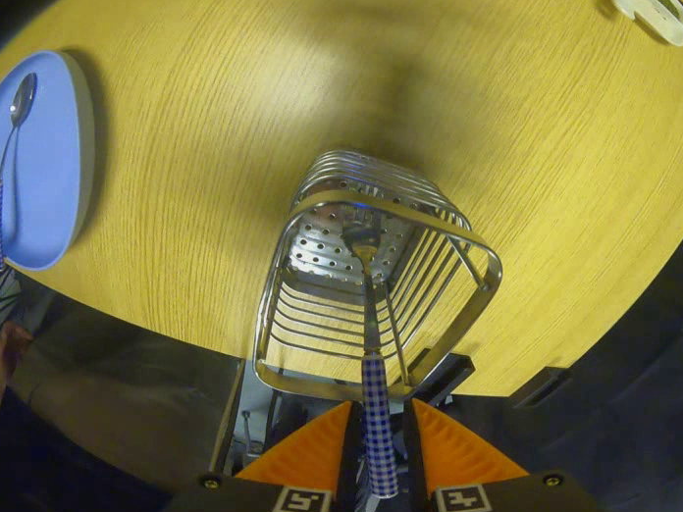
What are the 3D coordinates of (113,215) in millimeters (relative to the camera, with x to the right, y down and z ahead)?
(-169, -37, 192)

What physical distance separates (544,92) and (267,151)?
0.171 meters

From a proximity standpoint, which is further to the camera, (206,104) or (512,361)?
(512,361)

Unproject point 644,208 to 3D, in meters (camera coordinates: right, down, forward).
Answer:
(0.255, -0.055, 0.182)

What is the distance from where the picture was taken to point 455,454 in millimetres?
78

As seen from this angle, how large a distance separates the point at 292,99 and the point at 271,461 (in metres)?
0.187

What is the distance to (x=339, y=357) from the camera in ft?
0.910

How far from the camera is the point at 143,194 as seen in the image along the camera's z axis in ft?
0.607

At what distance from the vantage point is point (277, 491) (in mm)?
60

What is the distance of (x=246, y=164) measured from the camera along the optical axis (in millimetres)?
177

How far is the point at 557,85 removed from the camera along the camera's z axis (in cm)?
13.9

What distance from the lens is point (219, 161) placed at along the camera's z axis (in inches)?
6.90

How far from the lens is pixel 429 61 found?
140 mm

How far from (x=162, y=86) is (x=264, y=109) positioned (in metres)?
0.071

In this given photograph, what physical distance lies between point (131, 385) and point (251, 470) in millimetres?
340

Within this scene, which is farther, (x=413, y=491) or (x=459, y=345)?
(x=459, y=345)

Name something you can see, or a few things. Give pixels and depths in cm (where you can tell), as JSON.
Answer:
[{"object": "fork", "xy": [378, 412], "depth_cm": 11.4}, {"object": "wire cutlery holder", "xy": [384, 281]}, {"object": "blue plate", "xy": [48, 158]}]

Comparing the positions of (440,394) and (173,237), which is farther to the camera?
(440,394)
